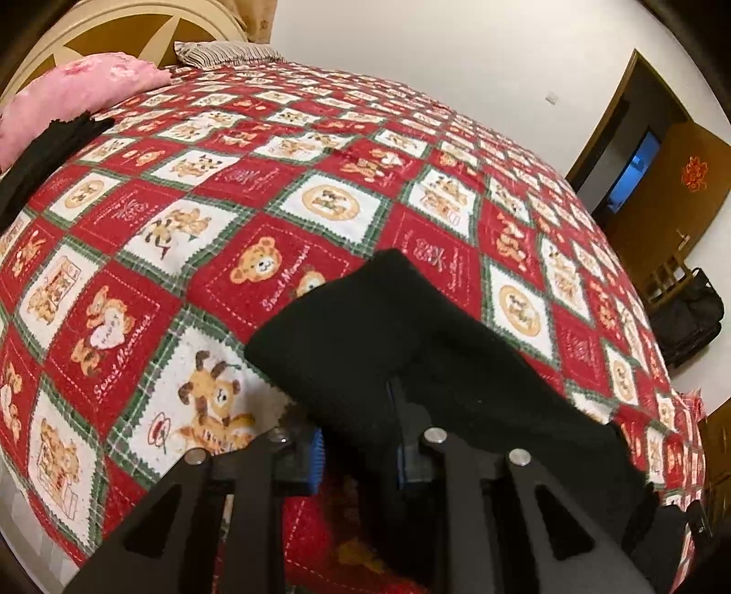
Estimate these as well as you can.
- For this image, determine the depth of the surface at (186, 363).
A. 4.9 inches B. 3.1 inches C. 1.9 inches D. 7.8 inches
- A.
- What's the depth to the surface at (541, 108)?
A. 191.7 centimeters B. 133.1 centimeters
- B.
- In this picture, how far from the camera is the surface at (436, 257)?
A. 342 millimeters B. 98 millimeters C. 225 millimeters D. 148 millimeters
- C.
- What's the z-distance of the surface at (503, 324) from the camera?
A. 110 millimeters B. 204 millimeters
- B.
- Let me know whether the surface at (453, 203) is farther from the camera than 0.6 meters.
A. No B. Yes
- A.
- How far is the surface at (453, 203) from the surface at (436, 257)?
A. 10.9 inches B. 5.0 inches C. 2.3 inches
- B.
